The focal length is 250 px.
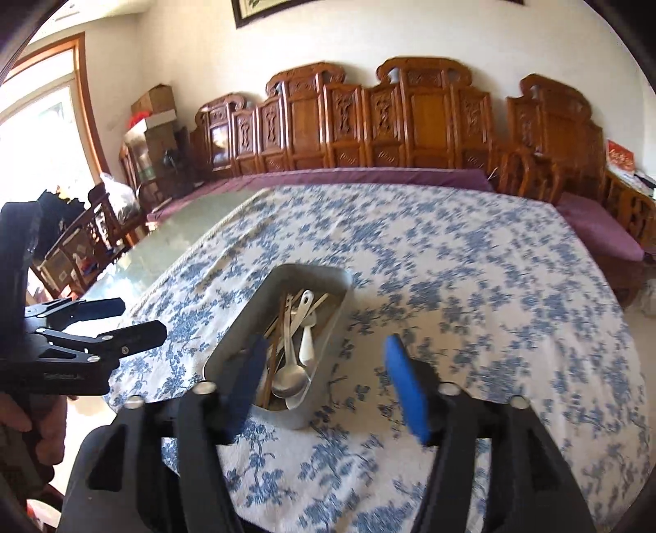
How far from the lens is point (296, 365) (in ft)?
0.914

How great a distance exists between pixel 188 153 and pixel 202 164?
0.207 meters

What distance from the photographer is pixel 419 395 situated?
0.253ft

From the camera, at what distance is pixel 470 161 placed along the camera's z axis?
1.060m

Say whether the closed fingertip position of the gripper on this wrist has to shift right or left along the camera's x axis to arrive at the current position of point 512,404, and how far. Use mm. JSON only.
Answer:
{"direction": "right", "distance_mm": 66}

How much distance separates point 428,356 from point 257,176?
61.01 inches

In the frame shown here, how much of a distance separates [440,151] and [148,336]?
1385mm

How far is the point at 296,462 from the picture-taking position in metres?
0.199

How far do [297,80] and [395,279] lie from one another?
1443mm

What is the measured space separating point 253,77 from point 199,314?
5.449 feet

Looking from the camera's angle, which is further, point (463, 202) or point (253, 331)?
point (463, 202)

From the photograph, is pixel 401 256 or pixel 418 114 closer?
pixel 401 256

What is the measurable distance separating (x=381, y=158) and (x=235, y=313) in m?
1.196

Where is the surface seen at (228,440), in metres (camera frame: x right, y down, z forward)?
(-0.029, 0.049, 0.061)

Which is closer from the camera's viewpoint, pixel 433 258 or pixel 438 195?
pixel 433 258

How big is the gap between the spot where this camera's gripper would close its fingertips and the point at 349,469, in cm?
15.8

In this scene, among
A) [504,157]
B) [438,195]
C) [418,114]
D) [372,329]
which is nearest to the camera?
[372,329]

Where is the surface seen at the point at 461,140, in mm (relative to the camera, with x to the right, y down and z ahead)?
(692, -702, 1027)

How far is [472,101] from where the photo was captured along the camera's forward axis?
35.39 inches

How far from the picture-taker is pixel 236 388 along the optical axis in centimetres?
7.8

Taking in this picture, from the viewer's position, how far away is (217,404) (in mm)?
69

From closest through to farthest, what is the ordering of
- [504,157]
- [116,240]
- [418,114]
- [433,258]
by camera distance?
[433,258] → [504,157] → [418,114] → [116,240]

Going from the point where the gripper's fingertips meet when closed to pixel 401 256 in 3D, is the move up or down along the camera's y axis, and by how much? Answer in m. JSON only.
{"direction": "up", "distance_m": 0.072}

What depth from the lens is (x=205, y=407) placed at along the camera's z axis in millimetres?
66

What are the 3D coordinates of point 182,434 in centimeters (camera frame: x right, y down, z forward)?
(-4.1, 4.5, 5.2)

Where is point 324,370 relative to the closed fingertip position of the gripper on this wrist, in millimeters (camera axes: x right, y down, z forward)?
(-3, 62, 122)

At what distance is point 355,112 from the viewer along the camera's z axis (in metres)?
1.172
